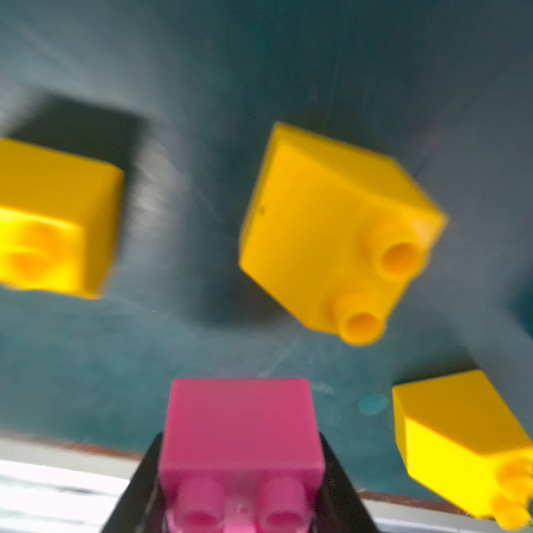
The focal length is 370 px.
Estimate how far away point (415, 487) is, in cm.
16.7
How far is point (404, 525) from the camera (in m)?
0.180
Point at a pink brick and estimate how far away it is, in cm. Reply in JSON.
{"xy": [241, 456], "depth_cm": 7.3}
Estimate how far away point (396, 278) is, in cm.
7.1
